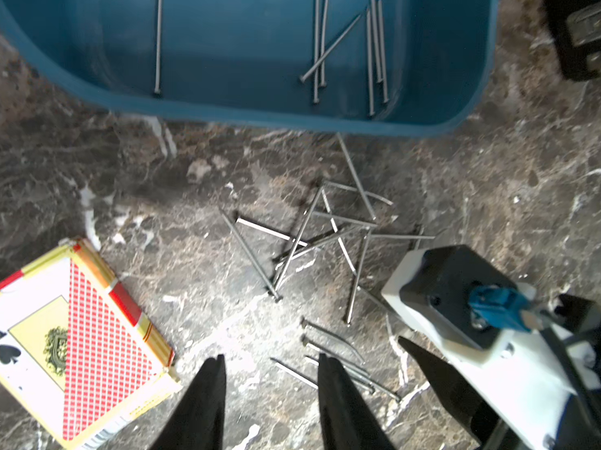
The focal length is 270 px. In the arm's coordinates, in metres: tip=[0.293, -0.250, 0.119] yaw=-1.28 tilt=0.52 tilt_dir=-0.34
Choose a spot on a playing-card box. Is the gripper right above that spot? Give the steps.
Playing-card box: pixel (56, 329)
Where the gripper would land: (226, 282)
Error right in the picture: about -0.094 m
Error up in the picture: about -0.011 m
Picture right, in the arm's axes = (cos(yaw), sin(yaw)) = (cos(-1.28), sin(-1.28)) = (0.287, -0.958)
Picture up, in the arm's axes = (-sin(yaw), cos(yaw)) = (0.958, 0.287)
Move = error right * picture right + error up * picture up = -0.094 * (0.287, -0.958) + (-0.011) * (0.958, 0.287) = (-0.038, 0.087) m
Goal = tip + move = (0.293, -0.250) + (-0.038, 0.087) = (0.255, -0.163) m
Distance to move = sqrt((-0.038)^2 + 0.087^2) = 0.095 m
Lined up (within 0.02 m)? 0.095 >= 0.02, so no
